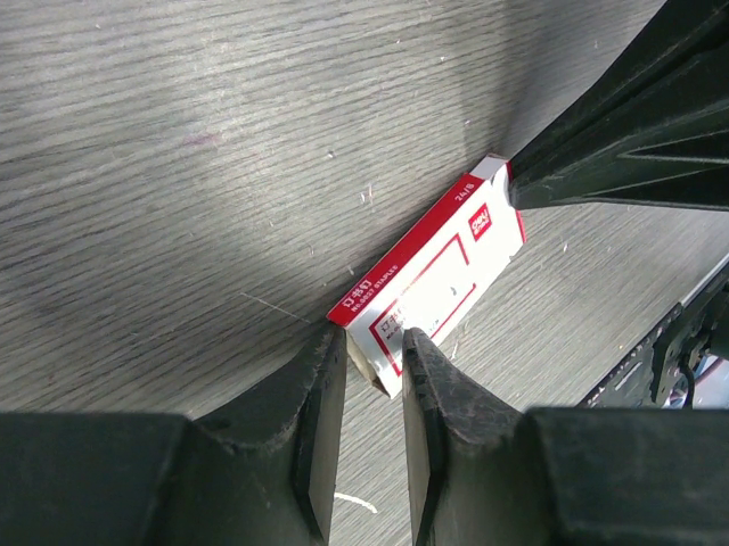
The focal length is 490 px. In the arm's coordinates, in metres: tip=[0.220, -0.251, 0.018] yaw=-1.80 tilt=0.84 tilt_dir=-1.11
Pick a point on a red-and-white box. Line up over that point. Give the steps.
Red-and-white box: at (425, 283)
Where the gripper would land: (368, 334)
Offset right in the picture ≈ 0.018 m
Offset up in the picture ≈ 0.014 m
Picture right, in the arm's axes = (cos(yaw), sin(yaw)) = (cos(-1.80), sin(-1.80)) = (-0.227, -0.974)
Picture up, in the arm's axes = (-sin(yaw), cos(yaw)) = (0.974, -0.227)
Move = offset right × picture right + offset up × picture up = 0.018 × (-0.227, -0.974) + 0.014 × (0.974, -0.227) = (0.010, -0.021) m
New position = tip + move = (0.220, -0.251) + (0.010, -0.021) = (0.230, -0.272) m
Distance to move = √(0.010² + (-0.021)²) = 0.023 m
Already lined up (within 0.02 m)? 0.023 ≥ 0.02, so no
